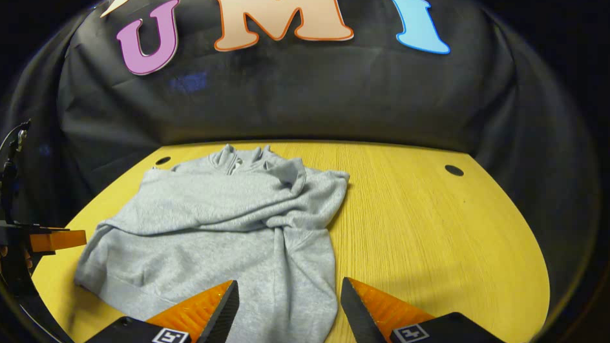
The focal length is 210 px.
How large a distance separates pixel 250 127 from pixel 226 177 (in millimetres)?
261

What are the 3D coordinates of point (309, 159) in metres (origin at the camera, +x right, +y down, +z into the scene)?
(0.011, -0.033, 0.507)

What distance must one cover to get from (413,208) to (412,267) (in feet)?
0.449

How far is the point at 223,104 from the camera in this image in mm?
558

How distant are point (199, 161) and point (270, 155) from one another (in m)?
0.186

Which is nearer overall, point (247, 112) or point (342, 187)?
point (342, 187)

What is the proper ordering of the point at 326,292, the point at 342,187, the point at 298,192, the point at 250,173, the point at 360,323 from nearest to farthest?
the point at 360,323 → the point at 326,292 → the point at 298,192 → the point at 342,187 → the point at 250,173

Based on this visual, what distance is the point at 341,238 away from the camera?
10.81 inches

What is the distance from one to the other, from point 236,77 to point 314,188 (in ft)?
1.416

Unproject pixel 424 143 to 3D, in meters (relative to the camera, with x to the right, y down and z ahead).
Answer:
(0.359, -0.109, 0.549)

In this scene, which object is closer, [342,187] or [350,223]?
[350,223]

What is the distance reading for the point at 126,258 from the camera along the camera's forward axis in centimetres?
20.4

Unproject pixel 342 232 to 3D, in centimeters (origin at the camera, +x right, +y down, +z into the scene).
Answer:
(5.5, 9.9, 28.5)

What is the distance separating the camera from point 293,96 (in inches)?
21.05

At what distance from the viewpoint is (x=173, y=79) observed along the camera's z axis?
0.483m

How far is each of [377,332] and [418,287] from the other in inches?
6.98

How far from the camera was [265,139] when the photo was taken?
63.7 centimetres

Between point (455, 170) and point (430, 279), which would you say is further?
point (455, 170)

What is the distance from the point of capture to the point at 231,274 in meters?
0.209

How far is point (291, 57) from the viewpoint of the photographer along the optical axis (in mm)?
472

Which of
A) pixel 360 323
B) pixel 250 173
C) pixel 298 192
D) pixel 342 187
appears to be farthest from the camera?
pixel 250 173

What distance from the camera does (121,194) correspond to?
39.6 cm

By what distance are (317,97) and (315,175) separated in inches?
11.43
